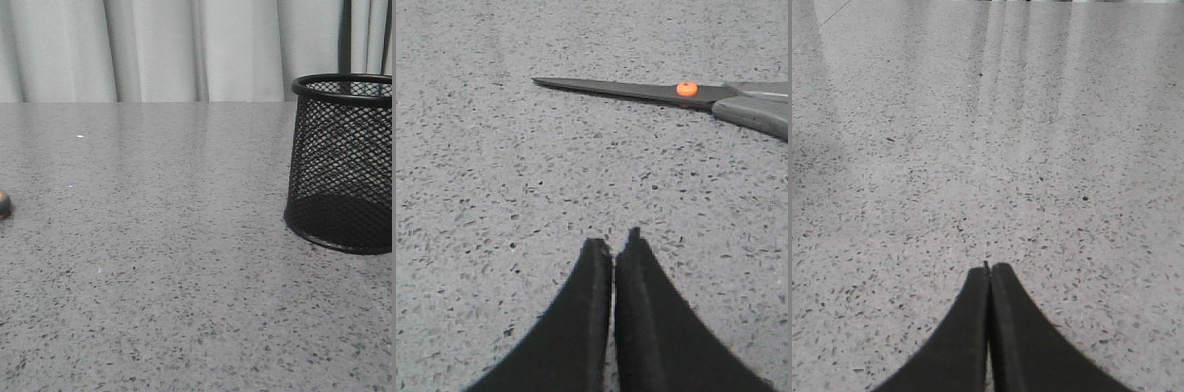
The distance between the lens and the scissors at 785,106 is 23.0 cm.
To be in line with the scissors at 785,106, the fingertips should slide 7.6 cm to the right.
